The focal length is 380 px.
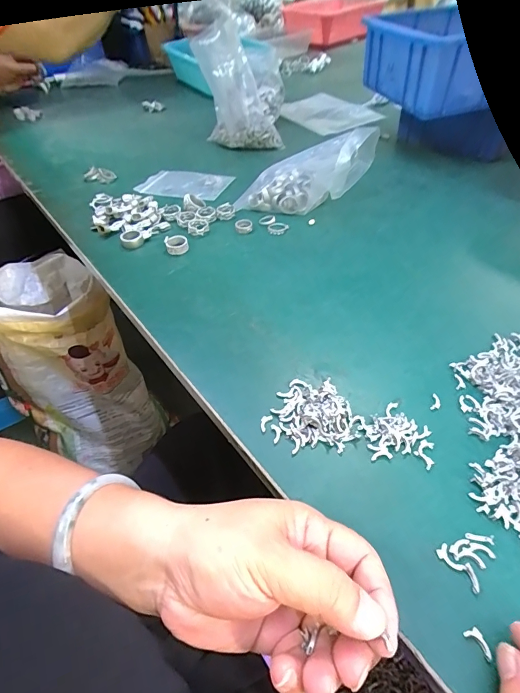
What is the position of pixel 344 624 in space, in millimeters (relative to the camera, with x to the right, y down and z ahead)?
(35, 114, 156)

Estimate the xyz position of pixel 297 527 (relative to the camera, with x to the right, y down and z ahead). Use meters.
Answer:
(0.019, 0.091, 0.192)

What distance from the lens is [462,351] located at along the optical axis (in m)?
0.307

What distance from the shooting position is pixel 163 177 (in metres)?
0.563

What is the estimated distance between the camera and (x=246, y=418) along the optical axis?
0.273 meters

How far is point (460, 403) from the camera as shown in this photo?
0.275 metres

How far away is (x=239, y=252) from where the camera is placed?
1.397ft

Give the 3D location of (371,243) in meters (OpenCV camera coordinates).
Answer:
(0.125, -0.116, 0.427)

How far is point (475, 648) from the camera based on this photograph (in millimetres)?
182

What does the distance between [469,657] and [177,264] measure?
1.260ft

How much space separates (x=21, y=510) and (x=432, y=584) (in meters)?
0.233

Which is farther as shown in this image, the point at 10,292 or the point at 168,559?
the point at 10,292

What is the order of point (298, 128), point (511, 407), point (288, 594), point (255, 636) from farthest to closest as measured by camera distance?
1. point (298, 128)
2. point (511, 407)
3. point (255, 636)
4. point (288, 594)

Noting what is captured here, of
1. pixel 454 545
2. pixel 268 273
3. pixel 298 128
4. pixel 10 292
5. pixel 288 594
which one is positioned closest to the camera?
pixel 288 594

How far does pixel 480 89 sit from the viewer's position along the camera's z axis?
0.474m

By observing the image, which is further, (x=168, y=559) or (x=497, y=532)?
(x=497, y=532)

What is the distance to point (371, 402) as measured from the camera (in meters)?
0.280

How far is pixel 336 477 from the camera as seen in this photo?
243mm

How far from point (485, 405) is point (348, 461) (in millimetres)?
110

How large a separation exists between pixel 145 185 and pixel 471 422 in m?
0.504

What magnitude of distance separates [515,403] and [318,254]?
23.2cm

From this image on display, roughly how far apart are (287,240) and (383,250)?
0.107 meters
